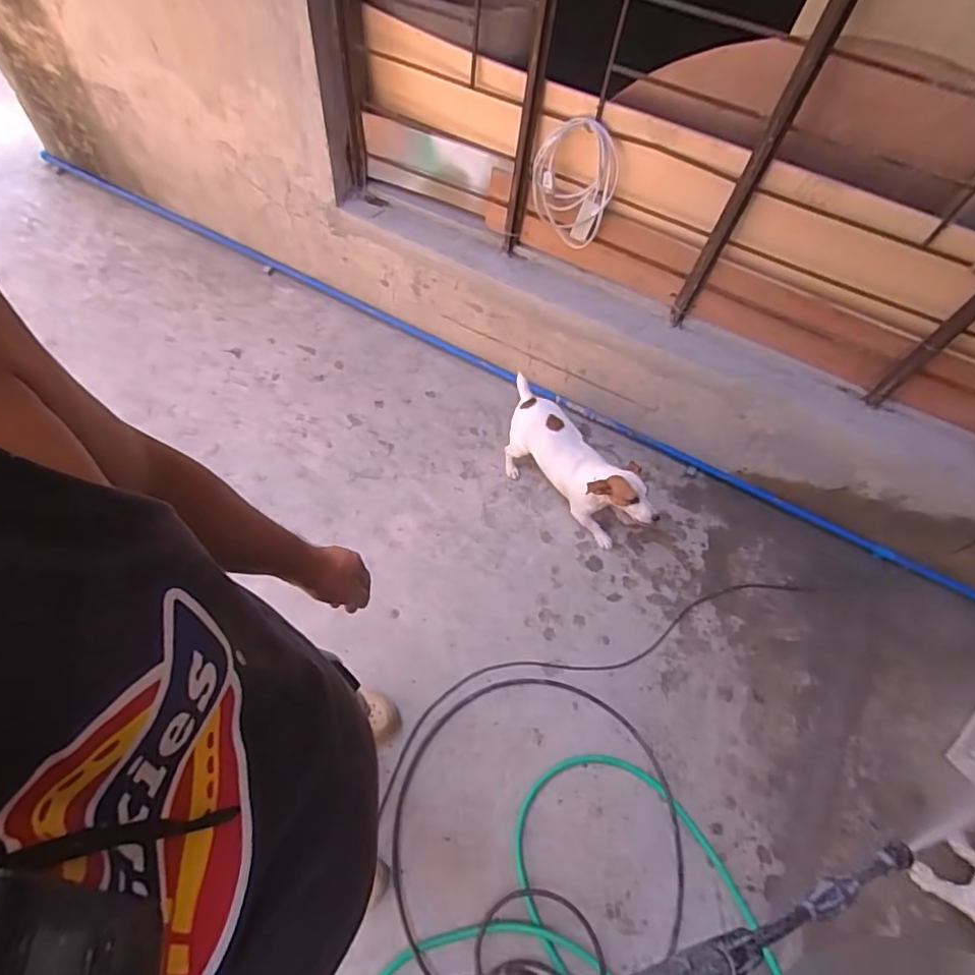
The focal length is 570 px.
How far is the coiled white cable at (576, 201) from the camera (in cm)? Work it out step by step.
Edge pixels: (575, 116), (575, 249)
True span ≈ 33.6 cm
Apparent span = 249 - 116 = 133 px
Distance = focal length × true span / apparent span = 570 × 33.6 / 133 = 144.0 cm
